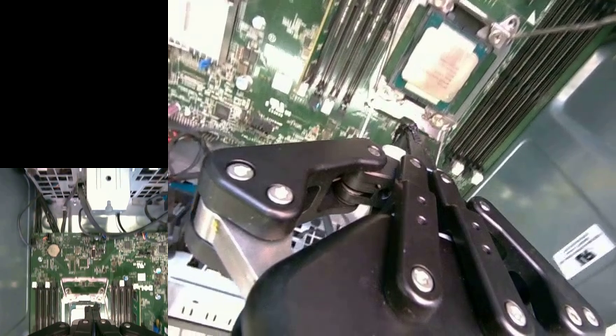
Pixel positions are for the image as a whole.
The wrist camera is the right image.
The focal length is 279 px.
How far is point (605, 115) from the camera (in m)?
0.171
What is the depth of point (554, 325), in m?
0.083
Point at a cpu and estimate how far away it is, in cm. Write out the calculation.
Position in the image: (440, 67)
Edge pixels: (420, 97), (459, 34)
Size in pixels = sqrt((459 - 420)^2 + (97 - 34)^2) = 74 px
Actual size: about 4.9 cm
Depth = focal length * actual size / size in pixels = 279 * 4.9 / 74 = 18.5 cm
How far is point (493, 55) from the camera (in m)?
0.196
